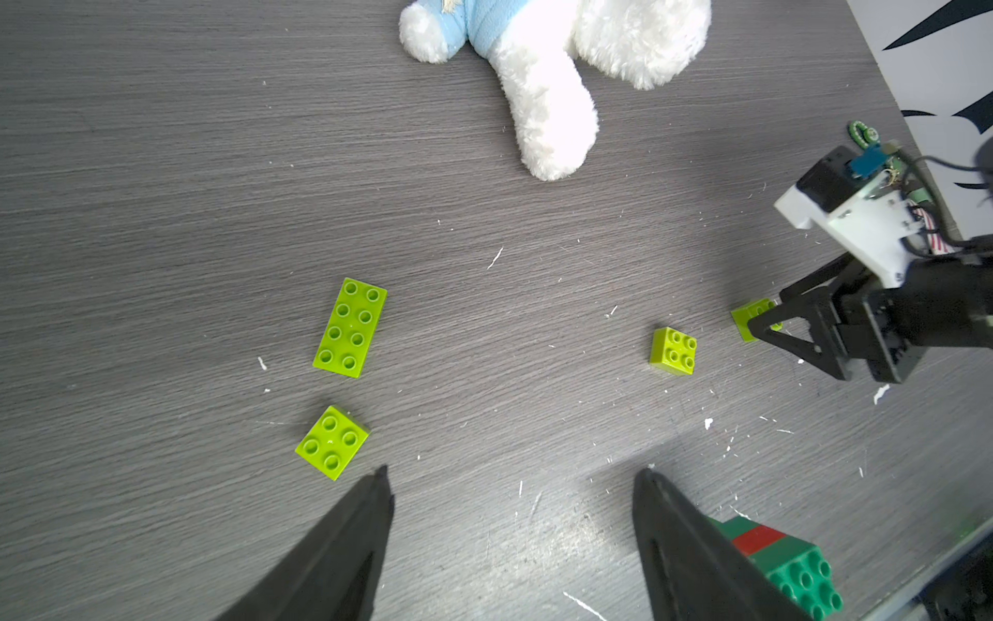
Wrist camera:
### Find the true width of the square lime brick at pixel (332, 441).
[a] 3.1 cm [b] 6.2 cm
a

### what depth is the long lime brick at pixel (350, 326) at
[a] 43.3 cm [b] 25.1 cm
b

